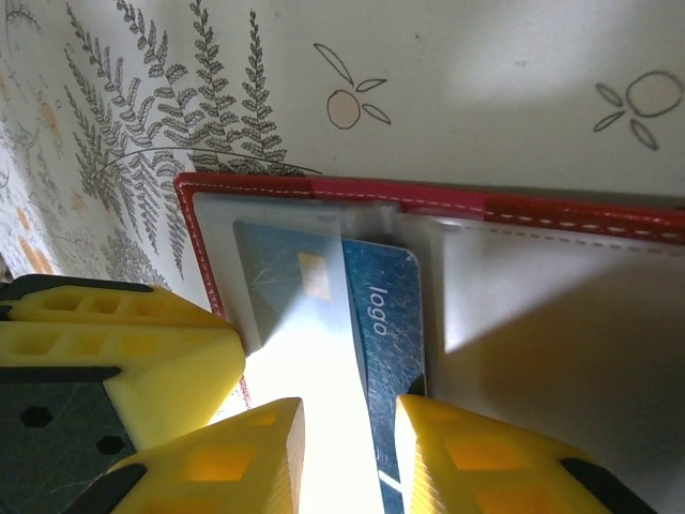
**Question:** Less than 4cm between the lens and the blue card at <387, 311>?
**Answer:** nope

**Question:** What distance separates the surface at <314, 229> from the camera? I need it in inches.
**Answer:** approximately 3.6in

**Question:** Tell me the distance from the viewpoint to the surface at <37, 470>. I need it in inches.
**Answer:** approximately 3.8in

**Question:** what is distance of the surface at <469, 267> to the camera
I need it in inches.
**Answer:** approximately 3.0in

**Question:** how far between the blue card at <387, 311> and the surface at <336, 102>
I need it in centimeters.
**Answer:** approximately 4.5cm

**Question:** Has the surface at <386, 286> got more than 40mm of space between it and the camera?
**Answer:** yep

